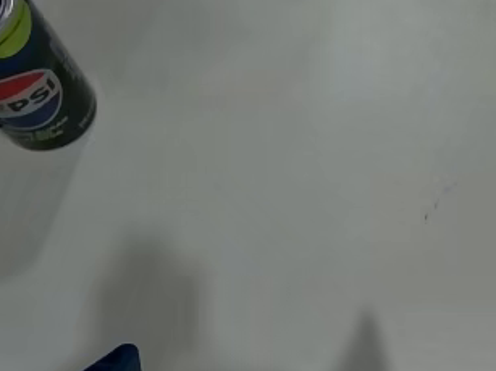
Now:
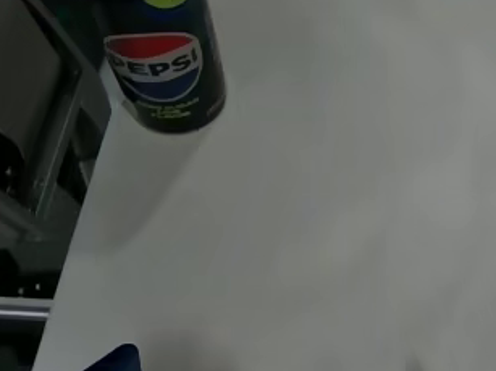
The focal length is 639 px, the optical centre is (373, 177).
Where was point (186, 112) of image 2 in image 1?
[58, 131]
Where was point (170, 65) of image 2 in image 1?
[29, 99]
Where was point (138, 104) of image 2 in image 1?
[9, 133]
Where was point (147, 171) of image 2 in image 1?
[35, 193]
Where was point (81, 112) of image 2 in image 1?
out of view
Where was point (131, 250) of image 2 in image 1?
[38, 272]
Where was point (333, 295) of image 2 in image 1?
[231, 275]
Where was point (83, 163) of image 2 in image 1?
out of view
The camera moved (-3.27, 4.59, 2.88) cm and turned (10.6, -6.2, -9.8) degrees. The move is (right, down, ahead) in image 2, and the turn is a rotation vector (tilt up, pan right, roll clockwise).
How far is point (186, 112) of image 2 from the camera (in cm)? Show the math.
Same point in image 1: (58, 131)
Lens distortion: small
With the camera's turn undone = (58, 131) rotated by (-10.6, 6.2, 9.8) degrees = (142, 204)
Shift in y = 204 - 112 = 92 px
Pixels from centre = 204 - 177 = 27 px
Depth = (focal length × move down - pixels from centre × move ahead) / shift = (639 × 4.59 - 27 × 2.88) / 92 = (2933.01 - 77.76) / 92 = 2855.25 / 92 = 31.0 cm
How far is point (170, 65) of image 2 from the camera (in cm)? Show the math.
Same point in image 1: (29, 99)
Lens distortion: small
With the camera's turn undone = (29, 99) rotated by (-10.6, 6.2, 9.8) degrees = (124, 170)
Shift in y = 170 - 65 = 105 px
Pixels from centre = 170 - 177 = -7 px
Depth = (focal length × move down - pixels from centre × move ahead) / shift = (639 × 4.59 - (-7) × 2.88) / 105 = (2933.01 - (-20.16)) / 105 = 2953.17 / 105 = 28.1 cm
